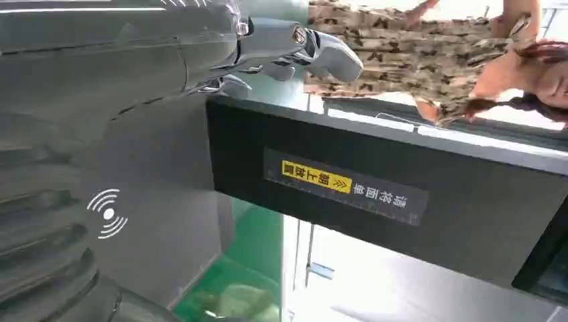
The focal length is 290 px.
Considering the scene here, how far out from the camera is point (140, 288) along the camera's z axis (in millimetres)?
321

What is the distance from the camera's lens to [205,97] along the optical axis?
14.46 inches

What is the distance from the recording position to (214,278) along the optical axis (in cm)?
46.8

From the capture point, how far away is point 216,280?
0.47m

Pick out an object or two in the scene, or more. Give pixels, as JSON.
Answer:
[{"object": "black scanner column", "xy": [376, 188]}, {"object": "patterned garment", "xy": [415, 53]}]
